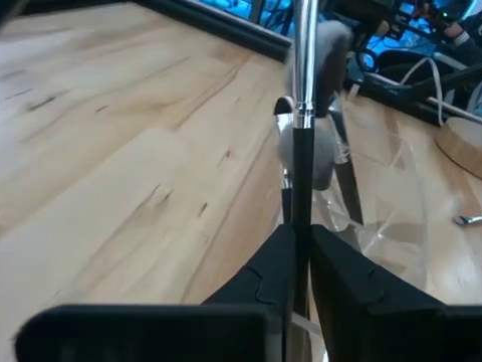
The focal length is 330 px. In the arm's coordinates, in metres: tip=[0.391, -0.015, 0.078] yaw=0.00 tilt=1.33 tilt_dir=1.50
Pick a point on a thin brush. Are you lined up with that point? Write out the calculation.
Thin brush: at (300, 131)
Spot straight below the gripper: (303, 240)
Error right in the image ≈ -0.011 m
Error up in the image ≈ 0.012 m
Image right, in the arm's axes = (cos(yaw), sin(yaw)) = (cos(0.00), sin(0.00)) = (1.000, 0.000)
Image up, in the arm's axes = (-sin(yaw), cos(yaw)) = (0.000, 1.000)
Move = error right * image right + error up * image up = -0.011 * (1.000, 0.000) + 0.012 * (0.000, 1.000) = (-0.011, 0.012) m
Goal = tip + move = (0.391, -0.015) + (-0.011, 0.012) = (0.380, -0.003) m
Distance to move = sqrt((-0.011)^2 + 0.012^2) = 0.016 m
Lined up (within 0.02 m)? 0.016 < 0.02, so yes
